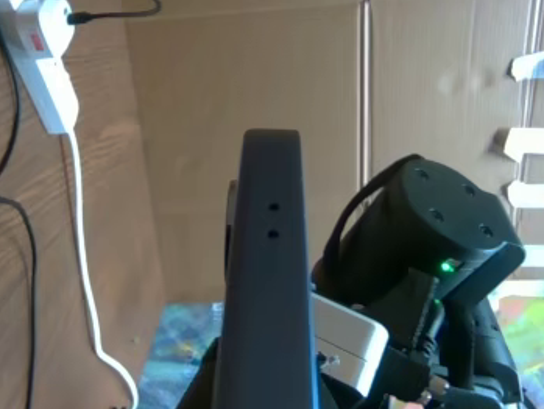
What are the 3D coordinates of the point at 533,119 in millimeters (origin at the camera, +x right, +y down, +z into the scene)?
(498, -162, 1002)

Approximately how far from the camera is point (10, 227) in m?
0.462

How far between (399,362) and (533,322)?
3.775 feet

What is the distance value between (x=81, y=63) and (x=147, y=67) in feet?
0.899

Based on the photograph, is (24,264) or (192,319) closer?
(24,264)

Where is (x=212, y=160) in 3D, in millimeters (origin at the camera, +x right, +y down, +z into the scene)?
(-120, -89, 1012)

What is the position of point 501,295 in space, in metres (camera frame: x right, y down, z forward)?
(0.496, 0.199, 1.137)

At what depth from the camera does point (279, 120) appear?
992 millimetres

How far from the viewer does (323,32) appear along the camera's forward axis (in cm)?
93.9

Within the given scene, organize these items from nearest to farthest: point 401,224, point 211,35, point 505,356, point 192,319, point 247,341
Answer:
point 247,341, point 401,224, point 505,356, point 211,35, point 192,319

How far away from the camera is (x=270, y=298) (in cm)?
8.1

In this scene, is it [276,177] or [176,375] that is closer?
[276,177]

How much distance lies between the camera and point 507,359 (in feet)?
0.966

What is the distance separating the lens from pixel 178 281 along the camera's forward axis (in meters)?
1.095

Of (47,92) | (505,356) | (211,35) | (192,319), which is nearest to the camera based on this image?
(505,356)

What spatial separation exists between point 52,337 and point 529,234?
0.951 meters

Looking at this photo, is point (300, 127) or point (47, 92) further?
point (300, 127)

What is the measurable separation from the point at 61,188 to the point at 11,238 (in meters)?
0.133

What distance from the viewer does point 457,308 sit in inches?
10.80

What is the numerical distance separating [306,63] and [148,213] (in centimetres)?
42.2

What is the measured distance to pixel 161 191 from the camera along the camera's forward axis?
1.024 meters

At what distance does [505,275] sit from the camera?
26.0cm

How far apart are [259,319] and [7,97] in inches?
19.13
